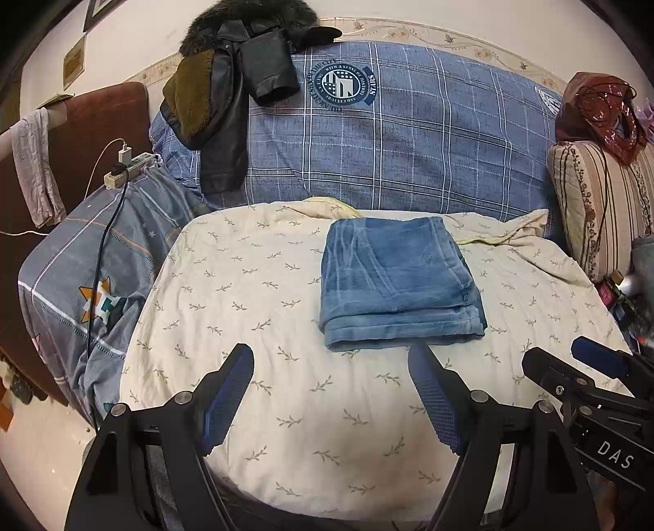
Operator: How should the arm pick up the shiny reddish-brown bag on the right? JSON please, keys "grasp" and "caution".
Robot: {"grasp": "pinch the handle or a gathered fold from above and lift slowly", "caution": "it's soft and may sag or swing, so keep clear of the cushion under it"}
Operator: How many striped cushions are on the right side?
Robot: just one
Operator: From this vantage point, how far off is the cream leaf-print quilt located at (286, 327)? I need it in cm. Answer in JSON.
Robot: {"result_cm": 30.3}
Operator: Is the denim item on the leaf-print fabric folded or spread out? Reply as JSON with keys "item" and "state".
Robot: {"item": "denim", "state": "folded"}
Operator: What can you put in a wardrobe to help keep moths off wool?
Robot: cedar blocks or lavender sachets
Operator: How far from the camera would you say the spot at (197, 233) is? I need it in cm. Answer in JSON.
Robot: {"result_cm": 50.4}
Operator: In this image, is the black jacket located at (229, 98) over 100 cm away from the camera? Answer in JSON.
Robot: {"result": false}
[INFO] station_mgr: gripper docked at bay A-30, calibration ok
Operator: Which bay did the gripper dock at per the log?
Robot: The gripper docked at bay A-30.
